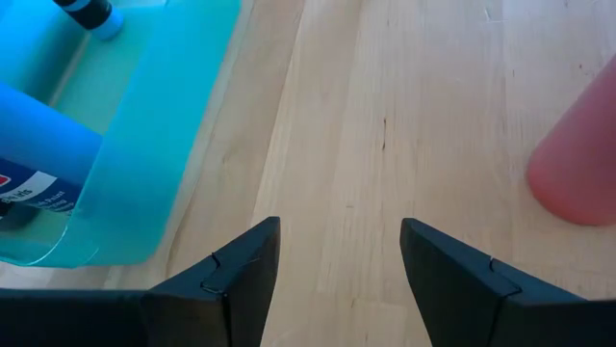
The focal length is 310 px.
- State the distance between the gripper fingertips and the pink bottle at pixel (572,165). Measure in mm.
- Close to 99 mm.
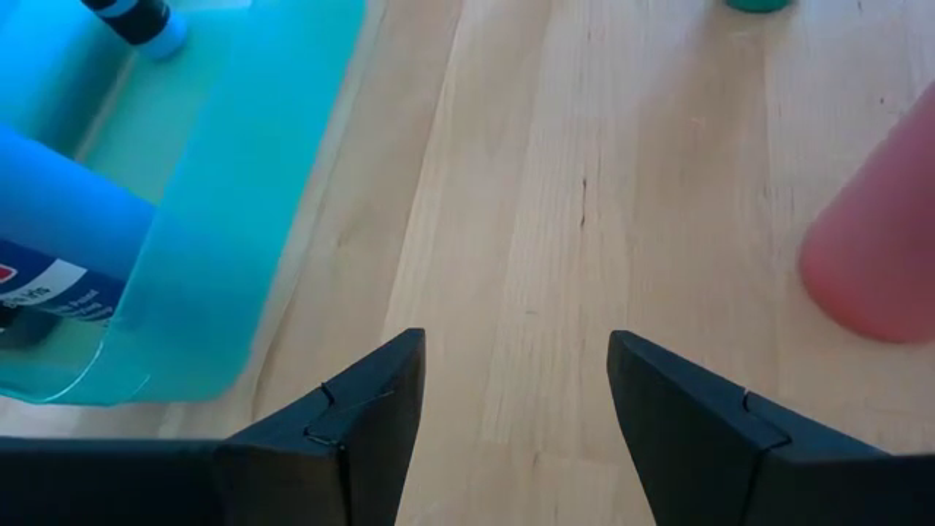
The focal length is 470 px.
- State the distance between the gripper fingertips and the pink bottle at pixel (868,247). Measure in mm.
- Close to 99 mm.
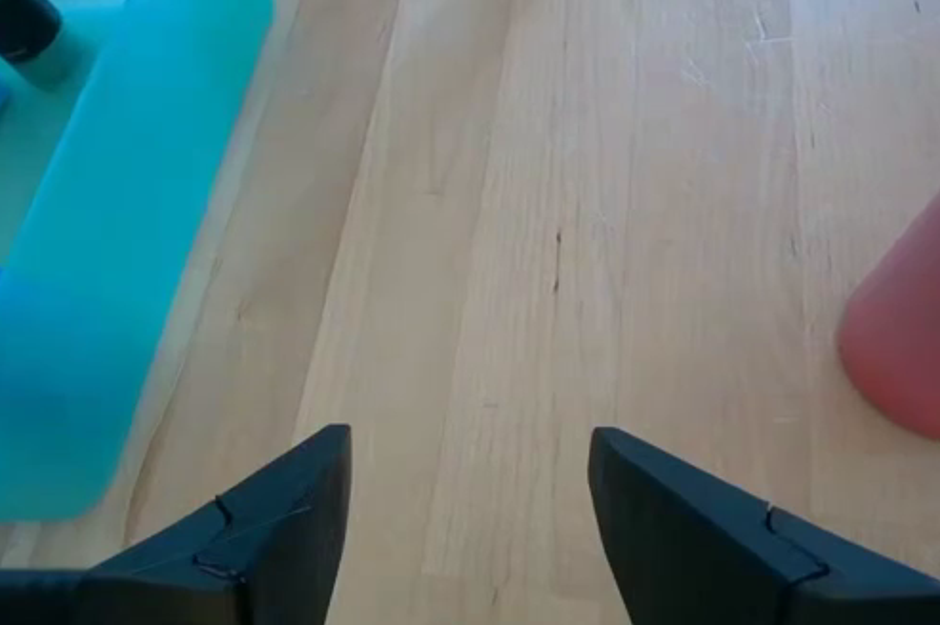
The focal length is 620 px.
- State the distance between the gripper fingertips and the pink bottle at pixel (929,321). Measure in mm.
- Close to 98 mm.
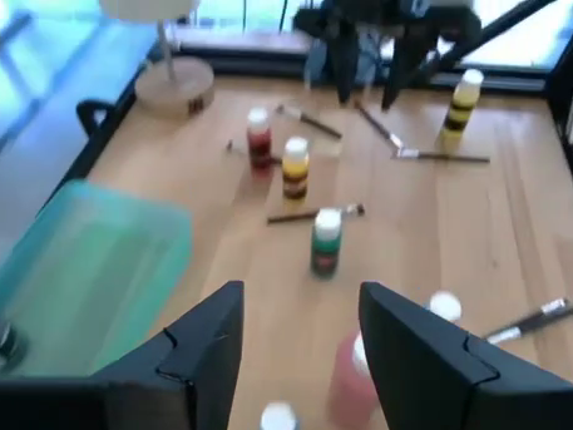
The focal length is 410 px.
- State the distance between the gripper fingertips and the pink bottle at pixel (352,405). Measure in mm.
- Close to 250 mm.
